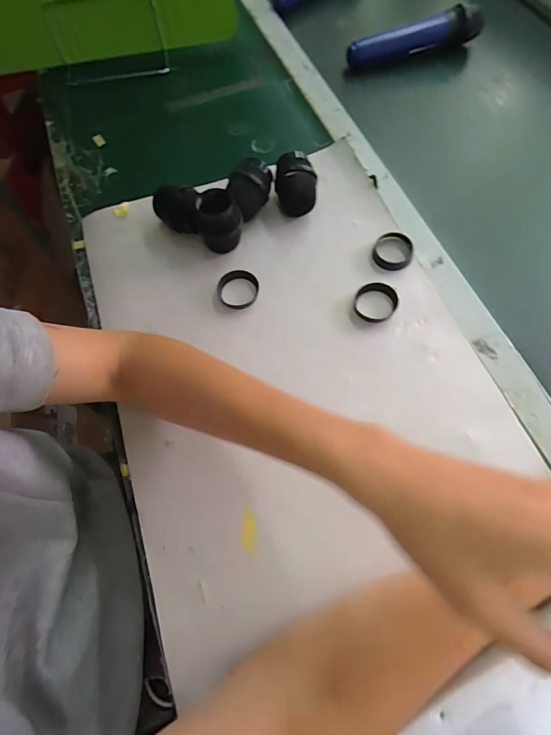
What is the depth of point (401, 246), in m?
0.408
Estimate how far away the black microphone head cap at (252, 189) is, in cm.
43.9
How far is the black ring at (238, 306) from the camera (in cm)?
40.6
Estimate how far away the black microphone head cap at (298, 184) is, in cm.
43.7
